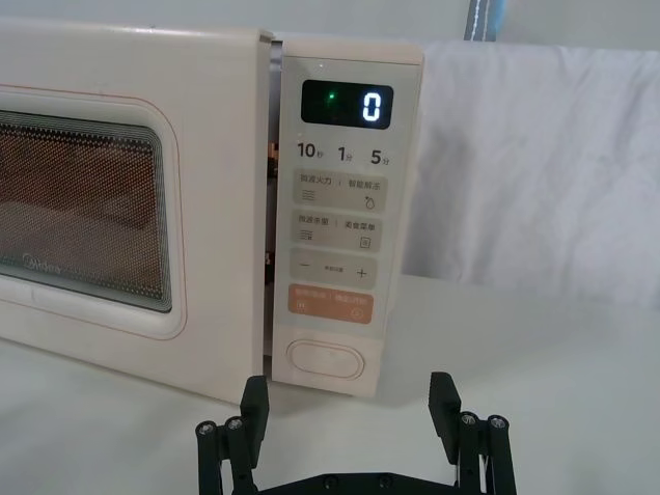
[request] how about point (117, 247), is it farther than 600 mm from the camera
(Y/N)
[reply] N
[request] Camera-to-point (416, 448) range in mm? Tell me briefly.
[reply] About 280 mm.
[request] How far is point (95, 321) from me, looking through this camera in mm? Answer in a sentence.
[reply] I'd say 322 mm.
[request] Find the distance between point (46, 399) and point (117, 247). Give it in mm. Tell me briefly.
[reply] Just about 122 mm.
[request] When you look at this picture and think about how far things are from the camera, which would you say is nearer, point (46, 399) or point (289, 75)? Answer in a sentence.
[reply] Point (289, 75) is closest.
[request] Okay, point (269, 150) versus point (640, 80): which one's closer to the camera? Answer in a sentence.
[reply] Point (269, 150) is nearer.
[request] Estimate the real-world distance between point (95, 321) and point (640, 80). Give it in mm. Tell me briefly.
[reply] Straight line: 646 mm.
